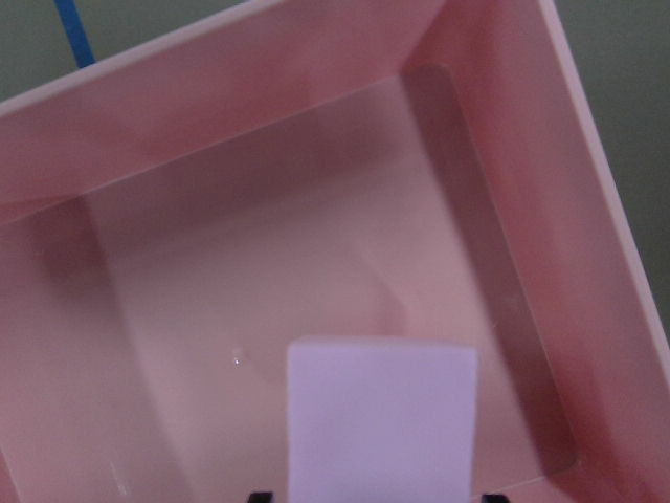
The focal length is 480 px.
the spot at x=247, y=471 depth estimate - 260 millimeters
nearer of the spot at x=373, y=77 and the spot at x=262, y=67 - The spot at x=262, y=67
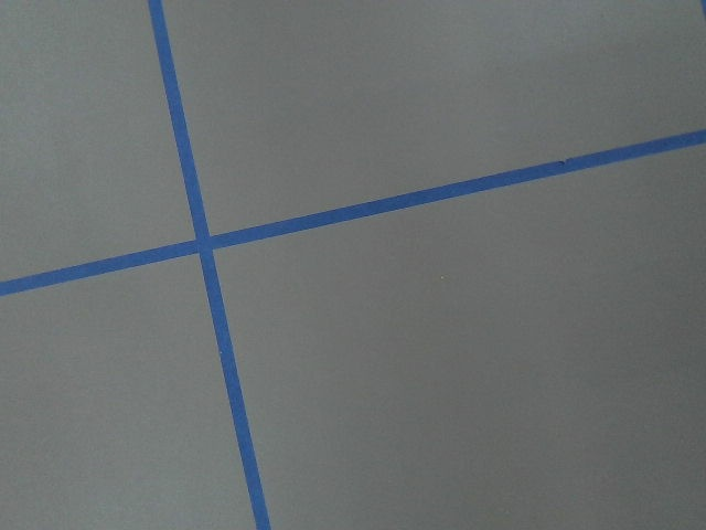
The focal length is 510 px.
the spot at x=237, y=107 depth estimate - 367 millimeters
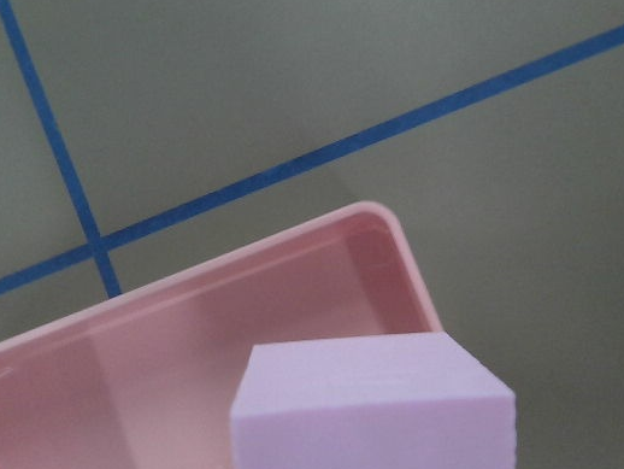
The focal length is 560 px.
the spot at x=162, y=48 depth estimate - 353 millimeters
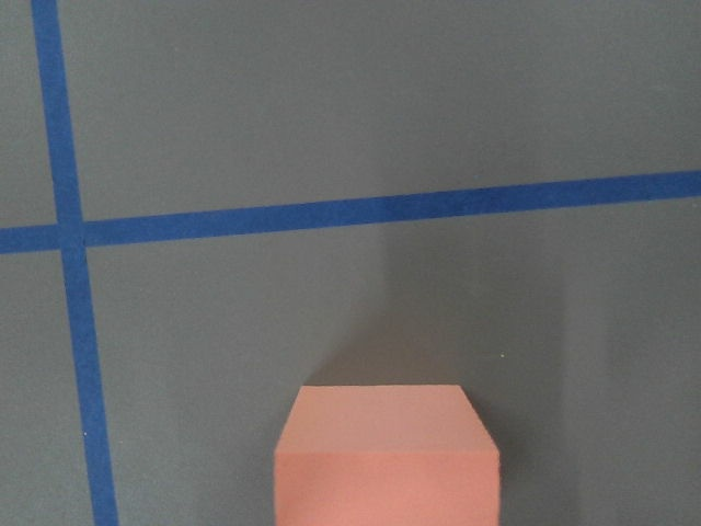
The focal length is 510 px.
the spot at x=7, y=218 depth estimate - 199 millimeters
